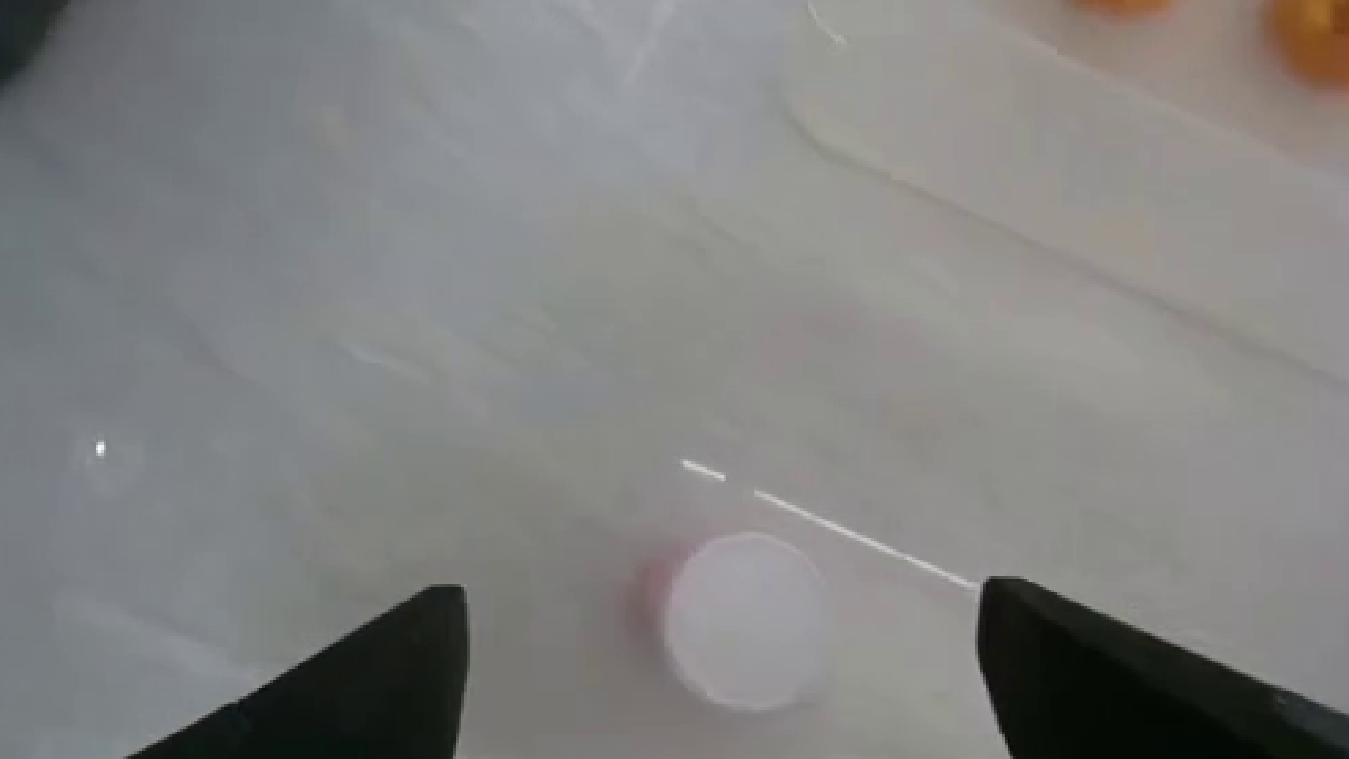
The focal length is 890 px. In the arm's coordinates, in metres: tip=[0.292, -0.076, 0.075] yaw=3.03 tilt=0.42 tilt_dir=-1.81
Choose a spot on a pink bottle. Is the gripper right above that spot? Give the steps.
Pink bottle: pixel (744, 618)
Where the gripper would land: (724, 614)
Offset right in the picture ≈ 0.003 m
Offset up in the picture ≈ -0.001 m
Picture right, in the arm's axes = (cos(yaw), sin(yaw)) = (cos(3.03), sin(3.03)) = (-0.994, 0.111)
Picture up, in the arm's axes = (-sin(yaw), cos(yaw)) = (-0.111, -0.994)
Move = offset right × picture right + offset up × picture up = 0.003 × (-0.994, 0.111) + (-0.001) × (-0.111, -0.994) = (-0.003, 0.001) m
Target = tip + move = (0.292, -0.076) + (-0.003, 0.001) = (0.289, -0.075) m
Length of the move = √((-0.003)² + 0.001²) = 0.003 m
Lined up (within 0.02 m)? 0.003 < 0.02, so yes
